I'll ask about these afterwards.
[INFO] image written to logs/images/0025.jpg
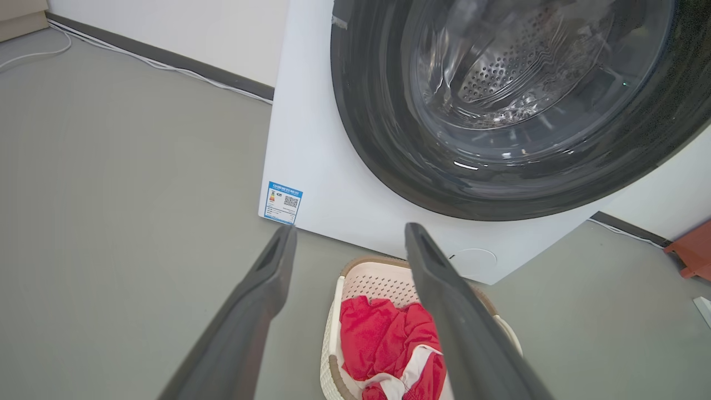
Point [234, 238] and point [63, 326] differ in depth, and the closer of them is point [63, 326].
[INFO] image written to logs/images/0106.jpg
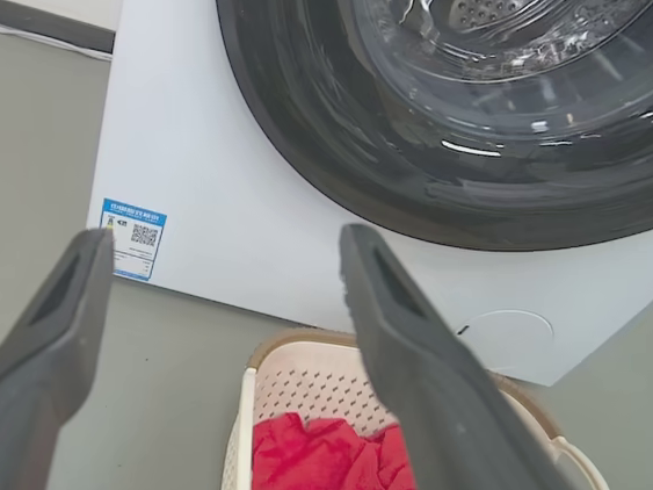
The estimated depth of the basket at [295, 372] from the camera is 0.550 m.
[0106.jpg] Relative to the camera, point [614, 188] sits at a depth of 0.562 m.
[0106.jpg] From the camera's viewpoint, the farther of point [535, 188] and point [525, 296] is point [525, 296].
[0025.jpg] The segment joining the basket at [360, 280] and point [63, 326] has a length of 0.464 m.
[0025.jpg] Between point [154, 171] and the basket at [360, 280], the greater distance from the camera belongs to point [154, 171].
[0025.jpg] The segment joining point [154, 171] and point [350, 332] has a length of 0.551 m.
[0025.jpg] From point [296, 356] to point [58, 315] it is 0.366 m.
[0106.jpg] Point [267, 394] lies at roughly 0.557 m from the camera.
